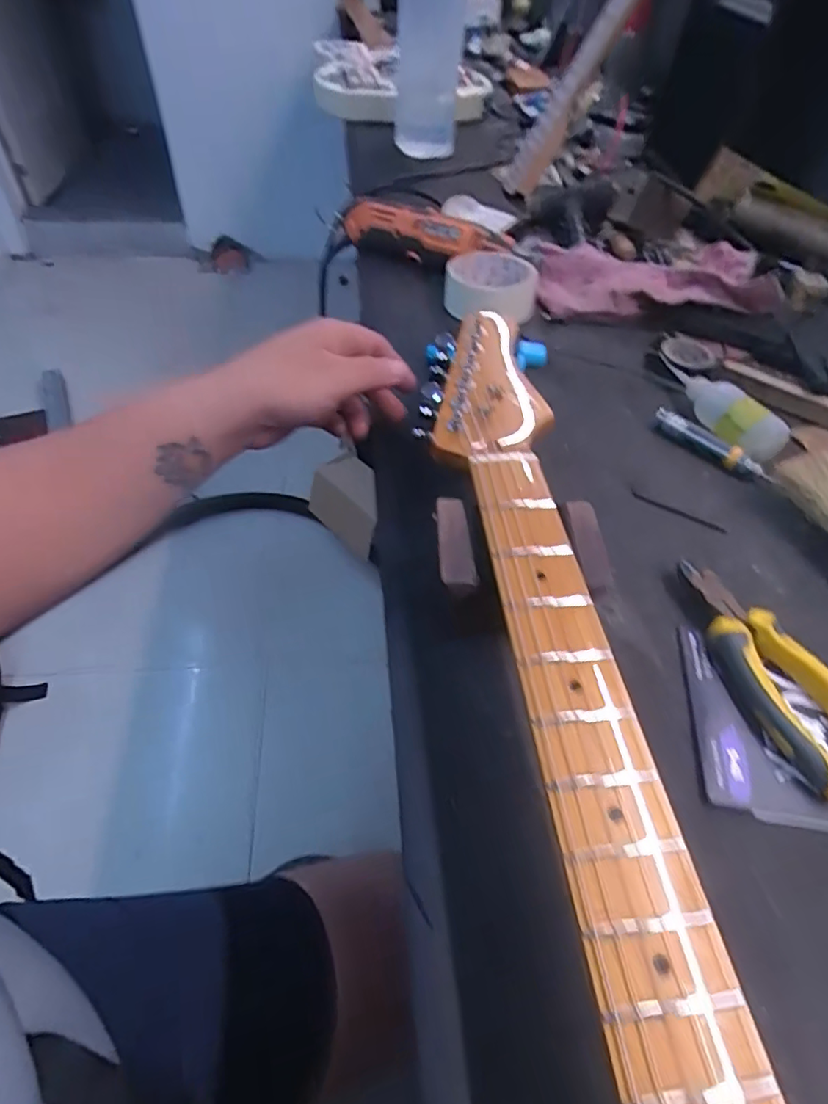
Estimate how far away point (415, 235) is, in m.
0.61
